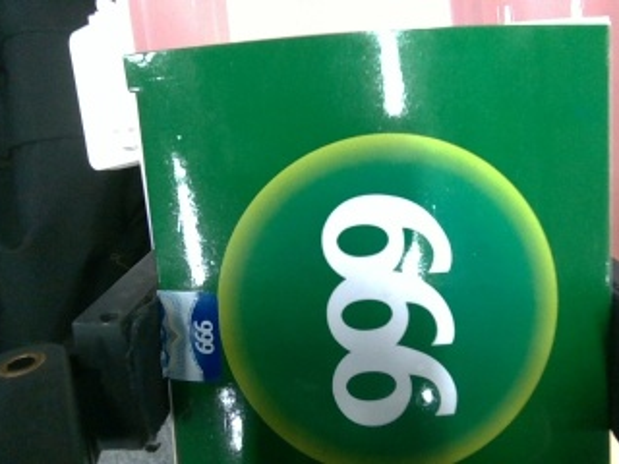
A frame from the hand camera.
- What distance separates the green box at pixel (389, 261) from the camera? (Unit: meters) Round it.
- 0.07 meters.
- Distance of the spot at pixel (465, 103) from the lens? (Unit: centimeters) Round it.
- 6 centimeters.
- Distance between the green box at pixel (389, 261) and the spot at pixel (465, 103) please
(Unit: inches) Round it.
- 1 inch.
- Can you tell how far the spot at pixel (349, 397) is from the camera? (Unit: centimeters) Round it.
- 7 centimeters.
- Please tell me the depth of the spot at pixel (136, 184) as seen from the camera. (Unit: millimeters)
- 292 millimeters.
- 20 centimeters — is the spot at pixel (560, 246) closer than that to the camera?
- Yes.
